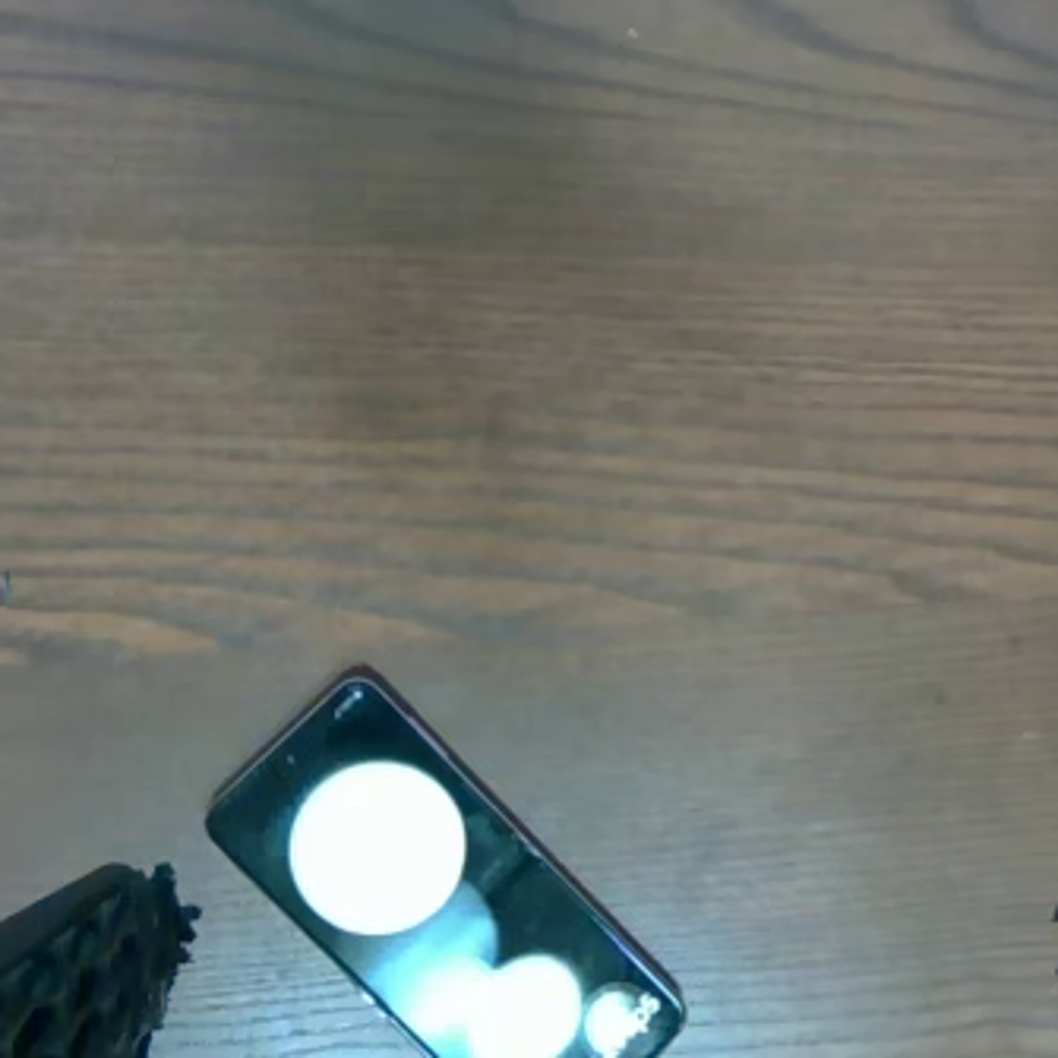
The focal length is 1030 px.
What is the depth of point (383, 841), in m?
0.335
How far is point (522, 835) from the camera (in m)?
0.346
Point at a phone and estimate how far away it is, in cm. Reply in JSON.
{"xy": [355, 819], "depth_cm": 33.4}
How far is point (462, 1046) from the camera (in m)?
0.334
